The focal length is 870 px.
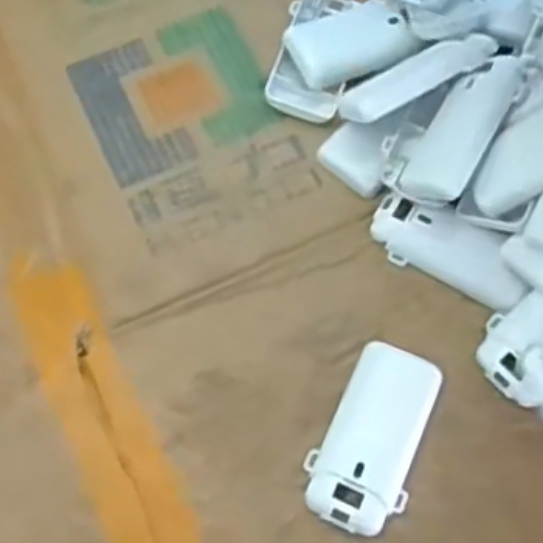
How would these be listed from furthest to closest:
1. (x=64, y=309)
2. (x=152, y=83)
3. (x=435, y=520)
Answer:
(x=152, y=83) > (x=64, y=309) > (x=435, y=520)

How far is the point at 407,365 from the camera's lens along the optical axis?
47.0 cm

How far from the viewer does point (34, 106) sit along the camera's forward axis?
54.4 centimetres

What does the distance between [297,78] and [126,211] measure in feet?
0.434

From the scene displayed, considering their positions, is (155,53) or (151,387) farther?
(155,53)

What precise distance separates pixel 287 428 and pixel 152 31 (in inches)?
10.60

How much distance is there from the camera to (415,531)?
1.458ft

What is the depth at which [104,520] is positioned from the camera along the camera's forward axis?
0.447 m

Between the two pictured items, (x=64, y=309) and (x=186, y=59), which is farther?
(x=186, y=59)

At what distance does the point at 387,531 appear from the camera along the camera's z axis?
1.460 ft

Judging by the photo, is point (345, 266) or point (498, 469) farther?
point (345, 266)

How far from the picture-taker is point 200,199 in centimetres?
51.7

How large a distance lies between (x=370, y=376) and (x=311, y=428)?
4.2 centimetres

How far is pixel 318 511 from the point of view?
1.458 feet

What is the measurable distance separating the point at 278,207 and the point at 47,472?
194 millimetres

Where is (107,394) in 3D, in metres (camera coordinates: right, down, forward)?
(-0.088, 0.066, 0.474)

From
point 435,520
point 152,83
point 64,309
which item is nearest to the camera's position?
point 435,520

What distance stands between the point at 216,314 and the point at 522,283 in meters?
0.168

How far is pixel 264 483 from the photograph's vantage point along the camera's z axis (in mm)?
454

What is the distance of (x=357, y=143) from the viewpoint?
51.7 cm

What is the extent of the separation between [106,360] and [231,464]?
90 millimetres

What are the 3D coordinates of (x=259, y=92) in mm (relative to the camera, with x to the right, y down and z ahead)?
(-7, -112, 535)

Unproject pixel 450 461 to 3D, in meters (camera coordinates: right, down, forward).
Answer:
(0.092, 0.097, 0.458)
